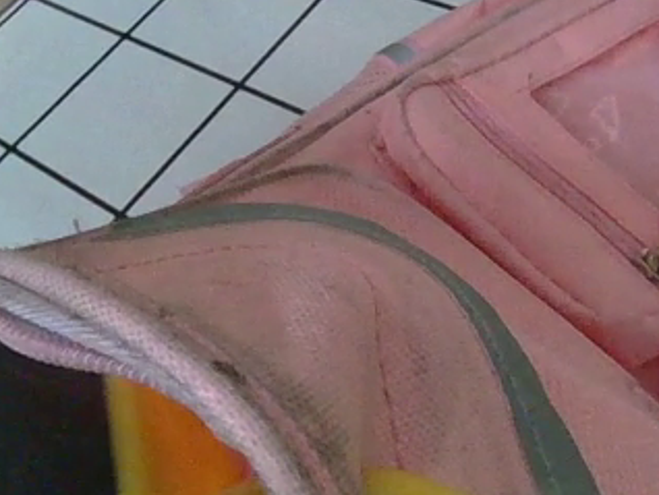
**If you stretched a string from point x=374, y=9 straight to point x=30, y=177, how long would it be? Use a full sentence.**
Taking depth into account, point x=374, y=9 and point x=30, y=177 are 218 mm apart.

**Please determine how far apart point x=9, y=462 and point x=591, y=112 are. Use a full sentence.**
A straight line from point x=9, y=462 to point x=591, y=112 would be 308 mm long.

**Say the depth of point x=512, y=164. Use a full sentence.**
By my estimate, point x=512, y=164 is 346 mm from the camera.

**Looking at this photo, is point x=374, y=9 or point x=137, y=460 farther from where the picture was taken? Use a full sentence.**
Looking at point x=374, y=9 and point x=137, y=460, the one further back is point x=374, y=9.

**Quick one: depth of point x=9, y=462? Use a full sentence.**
The distance from the camera to point x=9, y=462 is 115 mm.

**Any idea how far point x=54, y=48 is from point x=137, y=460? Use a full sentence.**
A straight line from point x=54, y=48 to point x=137, y=460 would be 447 mm long.

